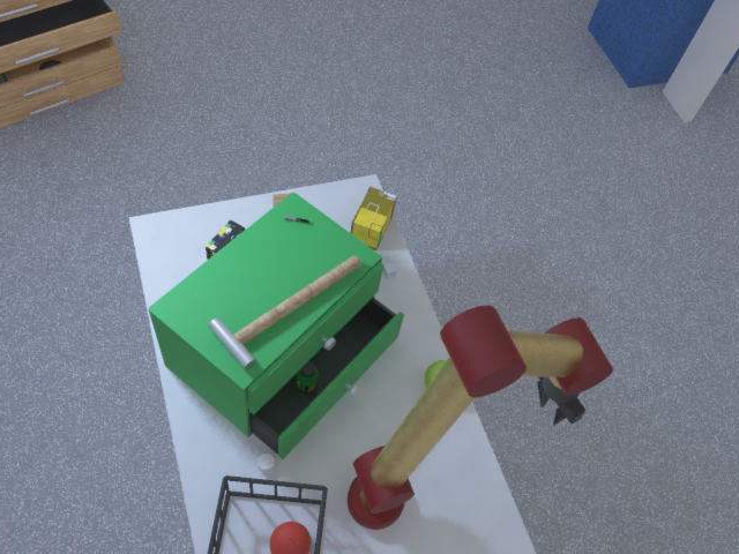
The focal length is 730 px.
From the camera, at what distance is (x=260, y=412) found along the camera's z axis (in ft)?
5.000

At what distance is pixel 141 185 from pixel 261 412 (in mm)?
1446

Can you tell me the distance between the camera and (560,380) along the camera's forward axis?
1.128 meters

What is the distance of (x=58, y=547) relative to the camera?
1996 mm

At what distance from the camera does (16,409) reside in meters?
2.192

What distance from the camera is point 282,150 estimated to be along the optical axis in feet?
9.349

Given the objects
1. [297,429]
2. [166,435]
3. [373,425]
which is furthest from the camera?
[166,435]

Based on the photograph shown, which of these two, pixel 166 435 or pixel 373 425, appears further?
pixel 166 435

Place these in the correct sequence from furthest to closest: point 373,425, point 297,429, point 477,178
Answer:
1. point 477,178
2. point 373,425
3. point 297,429

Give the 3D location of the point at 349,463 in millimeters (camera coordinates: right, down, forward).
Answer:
(-41, 381, 1492)

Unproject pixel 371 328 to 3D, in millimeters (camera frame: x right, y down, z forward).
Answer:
(4, 117, 1659)

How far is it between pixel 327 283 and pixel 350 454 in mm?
364

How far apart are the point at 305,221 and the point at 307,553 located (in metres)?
0.647

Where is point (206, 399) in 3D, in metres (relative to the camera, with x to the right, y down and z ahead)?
(-0.337, 0.254, 1.528)

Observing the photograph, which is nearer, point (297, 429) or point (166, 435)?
point (297, 429)

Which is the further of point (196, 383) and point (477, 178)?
point (477, 178)

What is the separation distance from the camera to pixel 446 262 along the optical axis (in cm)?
263.7

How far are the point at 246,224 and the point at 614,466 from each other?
1385mm

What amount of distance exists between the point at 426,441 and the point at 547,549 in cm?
119.7

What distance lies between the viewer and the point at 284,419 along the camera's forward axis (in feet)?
4.989

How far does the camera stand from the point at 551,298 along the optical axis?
2598 millimetres

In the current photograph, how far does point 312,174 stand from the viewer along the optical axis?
9.181 ft

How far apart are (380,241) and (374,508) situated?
0.708 meters
